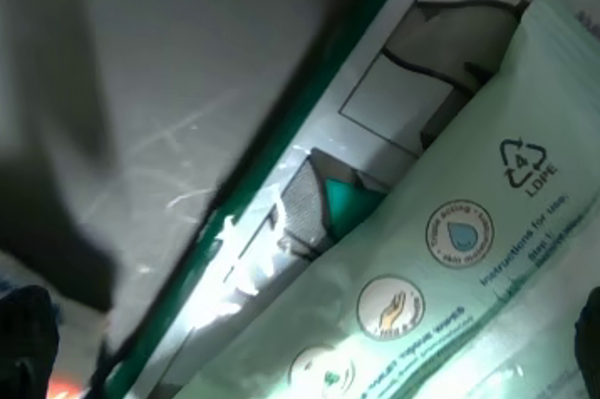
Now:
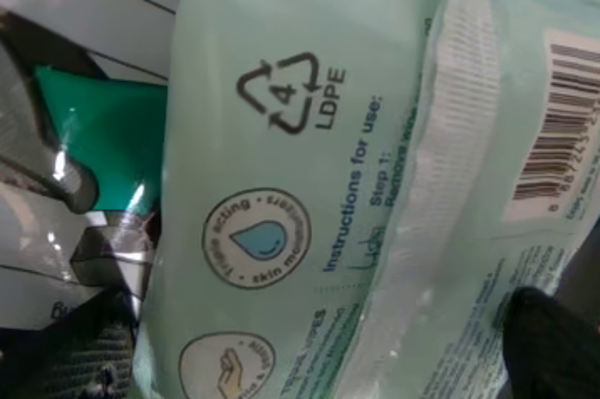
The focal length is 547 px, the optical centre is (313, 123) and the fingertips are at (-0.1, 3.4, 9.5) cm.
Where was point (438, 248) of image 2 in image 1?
[555, 311]
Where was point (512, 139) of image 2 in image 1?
out of view
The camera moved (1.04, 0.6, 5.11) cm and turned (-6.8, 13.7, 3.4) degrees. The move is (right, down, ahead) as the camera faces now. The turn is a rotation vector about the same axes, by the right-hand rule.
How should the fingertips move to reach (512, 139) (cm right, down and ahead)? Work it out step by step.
Same point in image 1: out of view, so can't triangulate
Estimated depth ≈ 7.8 cm
Right of the camera = (x − centre x) × depth / focal length = (512 − 313) × 7.8 / 547 = 2.8 cm
Down from the camera = (y − centre y) × depth / focal length = (139 − 123) × 7.8 / 547 = 0.2 cm
Offset = (right, down, depth) − fingertips = (2.8, 0.2, 7.8) − (-0.1, 3.4, 9.5) = (2.9, -3.2, -1.7) cm
Between the fingers? no
